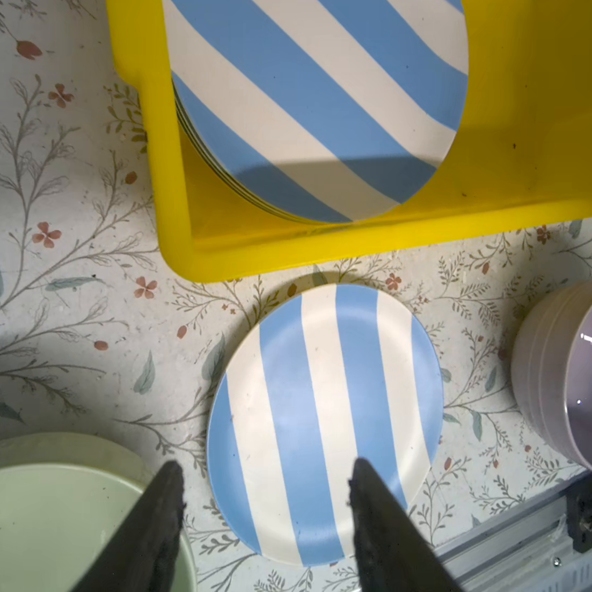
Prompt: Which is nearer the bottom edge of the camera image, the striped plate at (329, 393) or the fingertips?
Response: the fingertips

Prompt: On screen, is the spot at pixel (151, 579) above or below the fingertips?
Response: below

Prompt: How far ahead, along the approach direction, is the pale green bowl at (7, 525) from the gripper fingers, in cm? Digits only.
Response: 6.8

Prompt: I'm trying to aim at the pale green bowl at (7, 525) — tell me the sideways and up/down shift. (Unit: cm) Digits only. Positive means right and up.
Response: (-14.9, -13.0)

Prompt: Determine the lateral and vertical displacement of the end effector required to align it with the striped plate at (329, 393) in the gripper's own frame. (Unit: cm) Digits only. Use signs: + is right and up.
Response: (+5.3, -11.2)

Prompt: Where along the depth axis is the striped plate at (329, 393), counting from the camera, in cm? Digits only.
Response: 27.6

